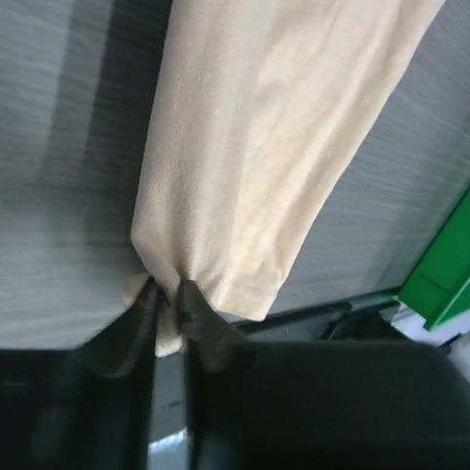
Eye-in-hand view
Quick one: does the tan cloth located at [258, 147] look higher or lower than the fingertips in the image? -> higher
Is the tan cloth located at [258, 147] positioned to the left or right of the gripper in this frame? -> right
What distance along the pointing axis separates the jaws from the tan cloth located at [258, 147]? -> 3.6 in
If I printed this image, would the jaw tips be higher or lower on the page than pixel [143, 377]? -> higher
